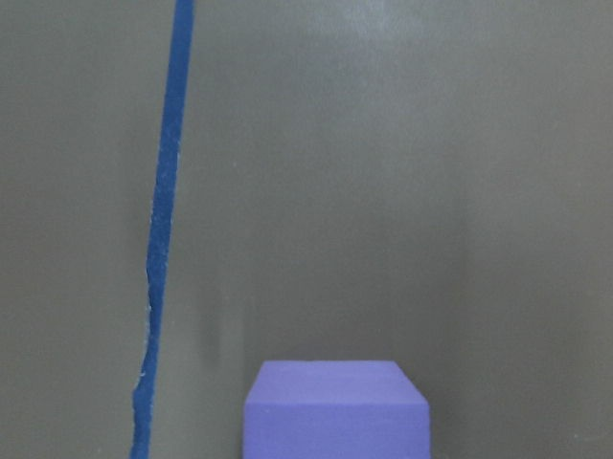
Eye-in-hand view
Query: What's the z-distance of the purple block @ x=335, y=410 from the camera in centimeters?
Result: 13.6 cm
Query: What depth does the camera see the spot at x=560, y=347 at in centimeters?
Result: 20.7 cm
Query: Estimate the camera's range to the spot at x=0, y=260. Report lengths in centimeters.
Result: 20.8 cm
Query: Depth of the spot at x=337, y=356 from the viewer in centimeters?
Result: 20.5 cm
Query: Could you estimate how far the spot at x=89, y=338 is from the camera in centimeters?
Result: 20.6 cm
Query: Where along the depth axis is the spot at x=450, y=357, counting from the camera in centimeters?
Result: 20.6 cm
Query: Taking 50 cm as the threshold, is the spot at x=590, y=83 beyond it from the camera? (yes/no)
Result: No
